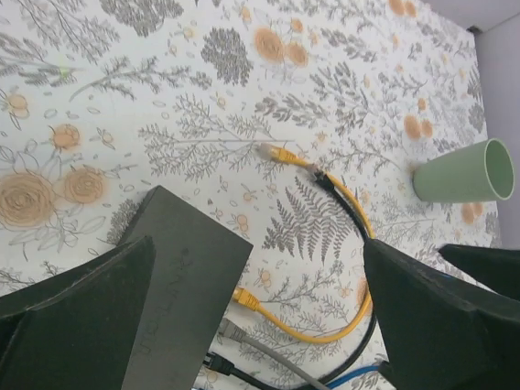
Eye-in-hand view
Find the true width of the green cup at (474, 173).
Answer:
2.7 in
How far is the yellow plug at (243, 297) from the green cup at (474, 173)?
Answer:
12.6 in
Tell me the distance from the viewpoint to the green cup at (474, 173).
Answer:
17.0 in
